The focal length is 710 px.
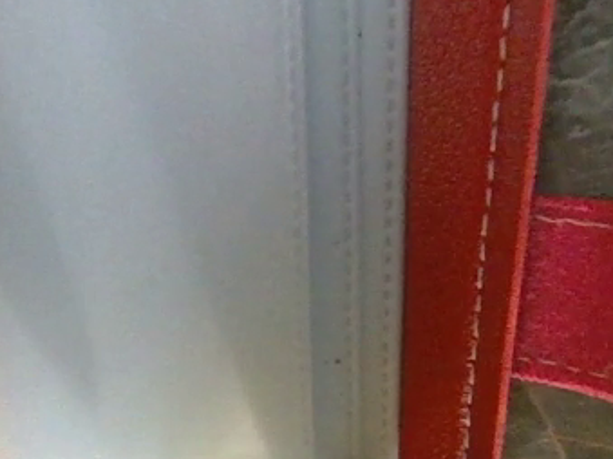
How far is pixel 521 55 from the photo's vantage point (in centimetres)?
7.4

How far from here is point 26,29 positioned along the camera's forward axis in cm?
8.8

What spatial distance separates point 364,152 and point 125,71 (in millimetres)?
31

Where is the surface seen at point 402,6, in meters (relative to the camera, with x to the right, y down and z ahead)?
(0.010, -0.023, 0.075)

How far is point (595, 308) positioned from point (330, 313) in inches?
1.13

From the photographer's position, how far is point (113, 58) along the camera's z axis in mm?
85

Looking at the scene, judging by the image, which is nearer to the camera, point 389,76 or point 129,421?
point 389,76

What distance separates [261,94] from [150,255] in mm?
26

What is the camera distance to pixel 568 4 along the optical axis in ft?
0.24

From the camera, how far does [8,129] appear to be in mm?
93

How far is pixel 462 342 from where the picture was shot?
3.25 inches

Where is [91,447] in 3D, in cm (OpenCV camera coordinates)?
(-3.2, 3.3, 10.3)

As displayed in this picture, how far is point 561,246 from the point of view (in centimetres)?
7.9

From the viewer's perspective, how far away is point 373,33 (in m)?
0.08

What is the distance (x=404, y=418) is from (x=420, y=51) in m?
0.04

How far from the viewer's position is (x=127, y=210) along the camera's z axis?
0.09 metres

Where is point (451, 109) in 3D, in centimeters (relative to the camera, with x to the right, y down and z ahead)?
(1.5, -1.2, 7.6)

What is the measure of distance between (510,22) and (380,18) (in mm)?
13
